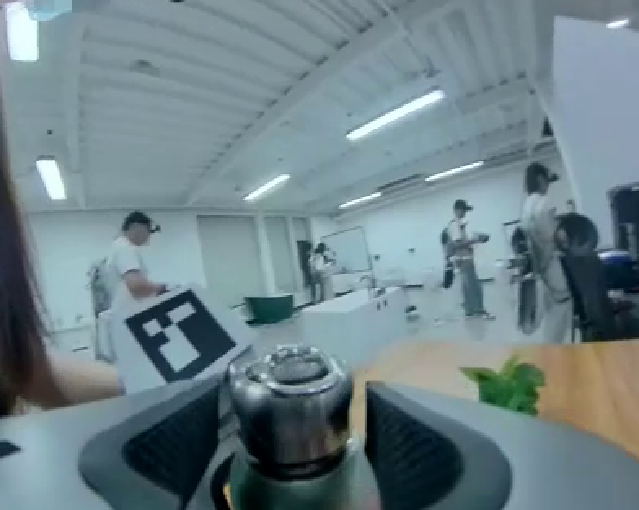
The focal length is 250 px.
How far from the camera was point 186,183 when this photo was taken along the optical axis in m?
3.70

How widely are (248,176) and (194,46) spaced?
2681 mm

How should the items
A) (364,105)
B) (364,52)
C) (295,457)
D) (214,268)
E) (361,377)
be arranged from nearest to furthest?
(295,457)
(361,377)
(364,52)
(364,105)
(214,268)

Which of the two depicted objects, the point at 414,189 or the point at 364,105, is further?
the point at 414,189

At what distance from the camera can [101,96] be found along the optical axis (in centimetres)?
142.5

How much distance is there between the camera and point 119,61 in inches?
47.18

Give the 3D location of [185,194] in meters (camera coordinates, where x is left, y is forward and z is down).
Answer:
(2.398, 3.971, -1.107)

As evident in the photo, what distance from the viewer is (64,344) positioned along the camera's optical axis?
2.41m

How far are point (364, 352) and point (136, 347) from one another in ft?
9.74

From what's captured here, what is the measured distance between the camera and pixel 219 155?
3158 mm

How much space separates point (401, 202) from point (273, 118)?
346.7 cm

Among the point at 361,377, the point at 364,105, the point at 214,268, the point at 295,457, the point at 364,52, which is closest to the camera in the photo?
the point at 295,457

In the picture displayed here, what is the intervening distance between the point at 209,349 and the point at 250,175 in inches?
166.78

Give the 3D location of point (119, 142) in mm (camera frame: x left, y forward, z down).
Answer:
(2205, 2107, -1299)

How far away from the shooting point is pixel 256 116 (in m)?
2.51

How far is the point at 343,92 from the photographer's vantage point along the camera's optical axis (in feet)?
7.83

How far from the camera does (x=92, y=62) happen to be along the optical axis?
1.08 m

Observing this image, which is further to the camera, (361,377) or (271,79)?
(271,79)

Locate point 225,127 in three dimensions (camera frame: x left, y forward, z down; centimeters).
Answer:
(106.1, 255.9, -149.7)

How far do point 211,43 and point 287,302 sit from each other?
4.23 meters

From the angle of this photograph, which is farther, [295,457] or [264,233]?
[264,233]

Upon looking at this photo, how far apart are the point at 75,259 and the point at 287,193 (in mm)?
4017

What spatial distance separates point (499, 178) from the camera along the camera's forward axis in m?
4.30
